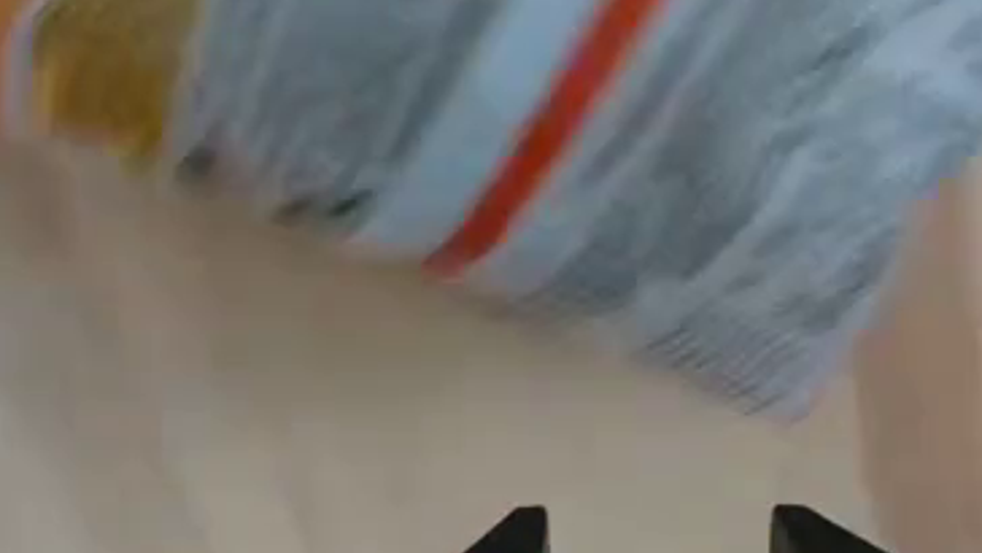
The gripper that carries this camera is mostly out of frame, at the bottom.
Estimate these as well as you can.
Tell me the distance between the camera and the packet at (621, 103).
1) 0.025 m
2) 0.060 m
3) 0.094 m
4) 0.038 m

3) 0.094 m

To aim the TCP right at the packet at (621, 103), is that up or down in the image?
1) down
2) up

2) up

Which way is the packet at (621, 103) from the fingertips, left or right, and how far in meters?

Left by 0.007 m.

